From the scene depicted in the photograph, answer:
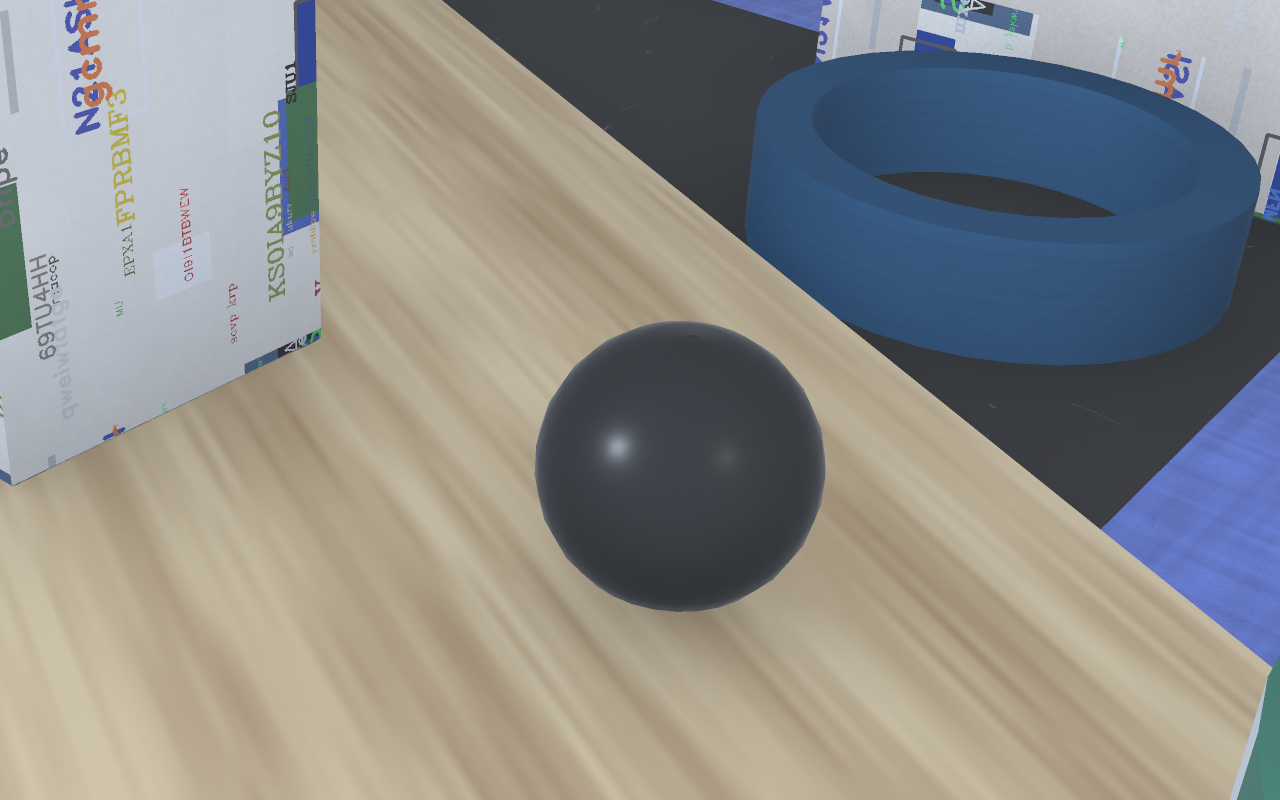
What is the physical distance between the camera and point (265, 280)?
10.89 inches

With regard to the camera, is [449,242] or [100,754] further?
[449,242]

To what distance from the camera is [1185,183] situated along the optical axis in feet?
1.187

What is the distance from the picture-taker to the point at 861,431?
281 millimetres

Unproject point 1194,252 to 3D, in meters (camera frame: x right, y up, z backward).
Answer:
(0.099, 0.026, -0.324)

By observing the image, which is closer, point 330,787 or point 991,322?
point 330,787

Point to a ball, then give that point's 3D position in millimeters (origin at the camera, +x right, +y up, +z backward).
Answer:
(680, 466), at (5, -8, -214)

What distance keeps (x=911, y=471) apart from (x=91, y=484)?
0.118 meters

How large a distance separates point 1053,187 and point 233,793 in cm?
25.3

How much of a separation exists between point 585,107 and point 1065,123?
0.355ft

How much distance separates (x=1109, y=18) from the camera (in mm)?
391

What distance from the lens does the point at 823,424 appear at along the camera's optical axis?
28.2 centimetres

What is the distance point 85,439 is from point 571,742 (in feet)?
0.296

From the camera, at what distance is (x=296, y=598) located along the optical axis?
234 mm

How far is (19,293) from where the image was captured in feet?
0.783

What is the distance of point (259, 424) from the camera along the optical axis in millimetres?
270

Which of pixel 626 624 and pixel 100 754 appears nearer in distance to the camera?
pixel 100 754

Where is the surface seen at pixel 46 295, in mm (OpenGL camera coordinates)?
(-79, 14, -243)
